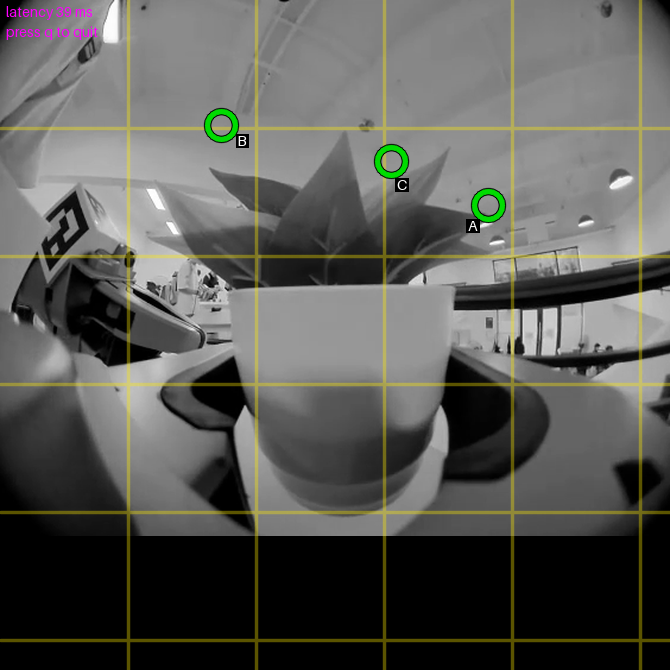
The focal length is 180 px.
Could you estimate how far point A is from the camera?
4.32 meters
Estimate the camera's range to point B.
1.74 meters
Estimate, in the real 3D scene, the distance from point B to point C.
3.22 meters
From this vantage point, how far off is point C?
3.39 meters
